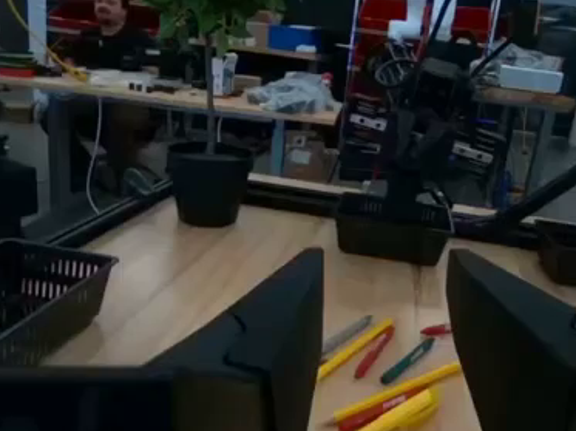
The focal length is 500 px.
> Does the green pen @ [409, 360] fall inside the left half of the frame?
no
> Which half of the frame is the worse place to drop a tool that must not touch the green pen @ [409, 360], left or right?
right
